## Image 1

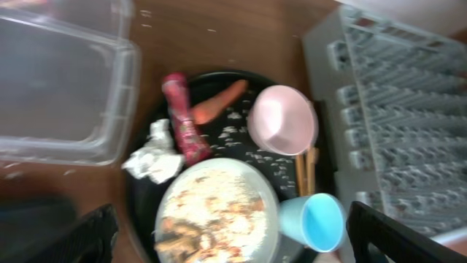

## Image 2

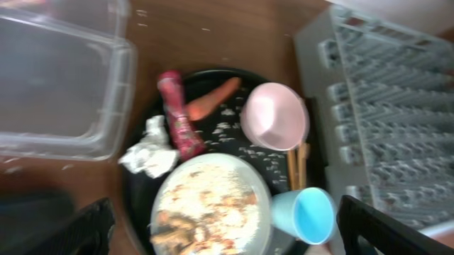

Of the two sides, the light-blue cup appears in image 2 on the right.
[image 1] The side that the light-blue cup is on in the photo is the right.
